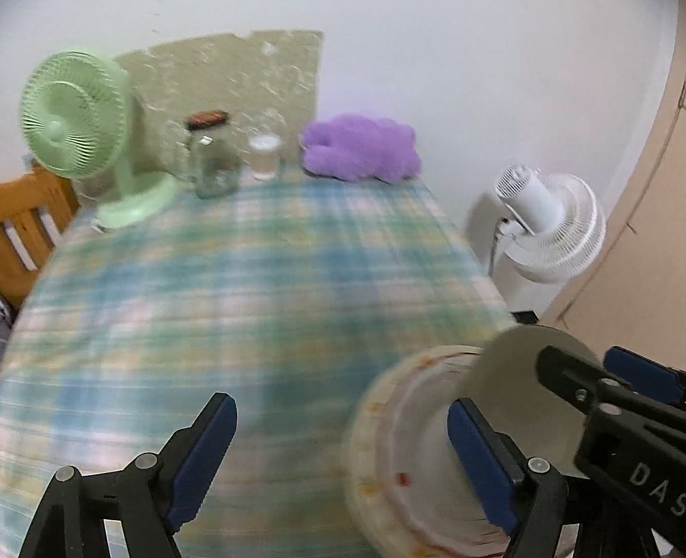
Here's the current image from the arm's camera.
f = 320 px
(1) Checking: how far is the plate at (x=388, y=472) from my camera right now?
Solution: 189mm
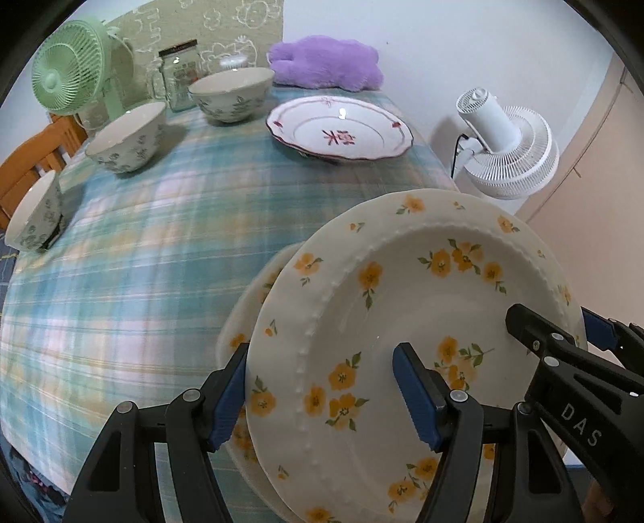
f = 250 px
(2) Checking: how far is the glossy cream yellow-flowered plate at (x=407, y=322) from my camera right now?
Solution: 131mm
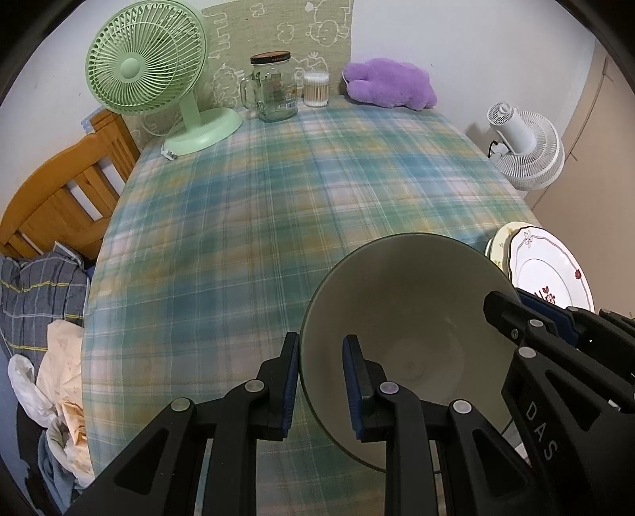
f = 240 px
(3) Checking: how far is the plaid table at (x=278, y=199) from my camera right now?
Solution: 290mm
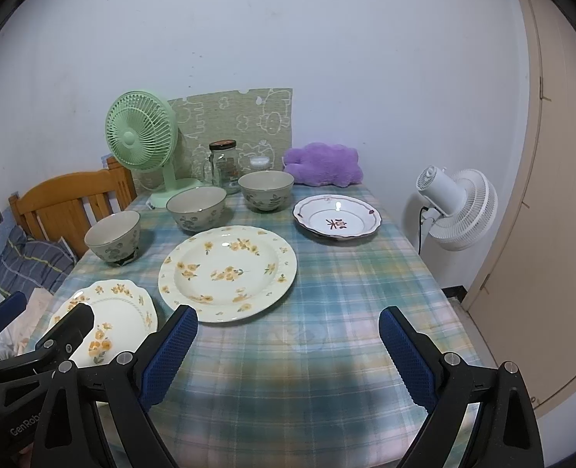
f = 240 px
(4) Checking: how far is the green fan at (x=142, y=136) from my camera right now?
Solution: 433mm
